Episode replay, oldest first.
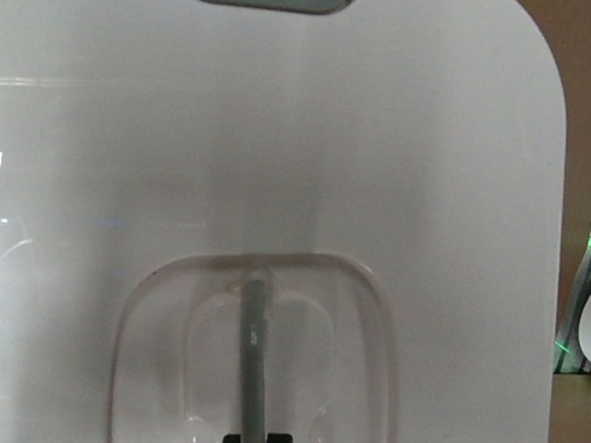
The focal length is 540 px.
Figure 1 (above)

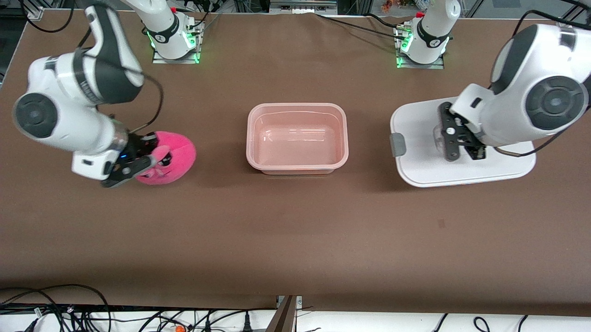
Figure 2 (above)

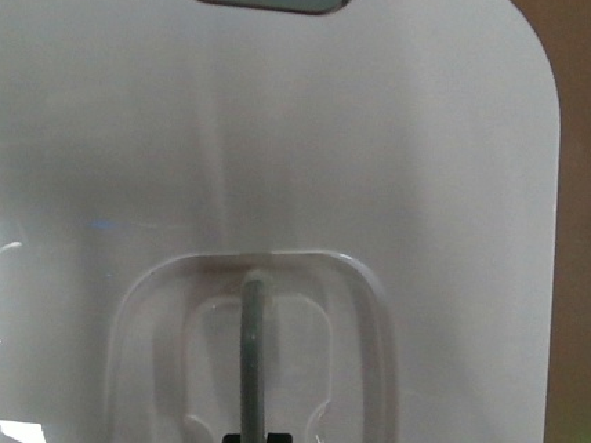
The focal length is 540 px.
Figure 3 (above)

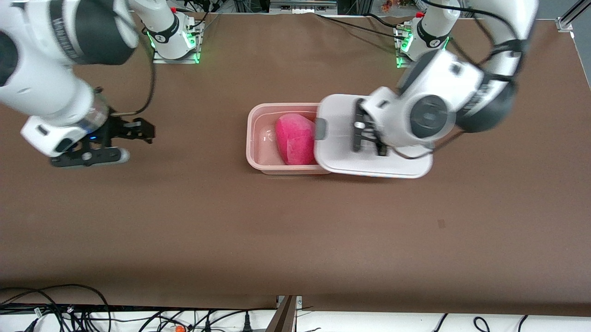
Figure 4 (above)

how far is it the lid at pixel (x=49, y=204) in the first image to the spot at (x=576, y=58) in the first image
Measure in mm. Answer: Straight line: 525 mm.
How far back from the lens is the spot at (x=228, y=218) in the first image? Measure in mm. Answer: Roughly 211 mm.
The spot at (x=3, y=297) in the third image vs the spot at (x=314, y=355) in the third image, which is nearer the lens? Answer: The spot at (x=3, y=297) in the third image is nearer the lens.
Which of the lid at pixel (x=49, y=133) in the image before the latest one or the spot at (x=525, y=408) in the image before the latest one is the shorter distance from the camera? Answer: The closer one is the lid at pixel (x=49, y=133) in the image before the latest one.
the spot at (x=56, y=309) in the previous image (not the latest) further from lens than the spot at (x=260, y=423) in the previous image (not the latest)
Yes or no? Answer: yes
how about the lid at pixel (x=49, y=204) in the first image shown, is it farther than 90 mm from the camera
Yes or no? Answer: yes
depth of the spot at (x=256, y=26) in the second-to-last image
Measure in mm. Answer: The spot at (x=256, y=26) in the second-to-last image sits about 204 mm away.
